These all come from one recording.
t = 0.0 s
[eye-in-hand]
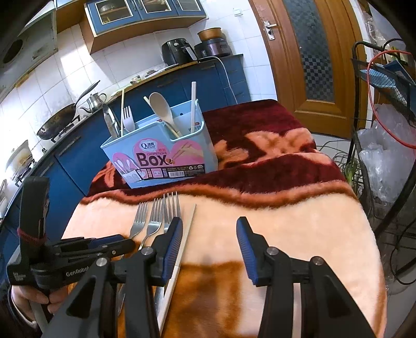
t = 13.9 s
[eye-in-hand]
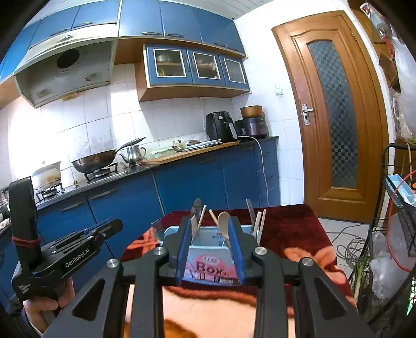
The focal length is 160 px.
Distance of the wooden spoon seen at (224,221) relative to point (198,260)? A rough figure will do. ~0.09m
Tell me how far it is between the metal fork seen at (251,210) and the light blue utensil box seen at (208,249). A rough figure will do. ~0.10m
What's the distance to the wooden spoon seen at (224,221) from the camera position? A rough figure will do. ~0.29m
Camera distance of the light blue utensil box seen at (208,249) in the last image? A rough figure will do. ~0.25m
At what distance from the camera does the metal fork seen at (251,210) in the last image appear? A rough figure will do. ~0.27m
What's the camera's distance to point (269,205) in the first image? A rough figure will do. ~0.17m
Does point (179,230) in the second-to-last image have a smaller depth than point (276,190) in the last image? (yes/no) yes
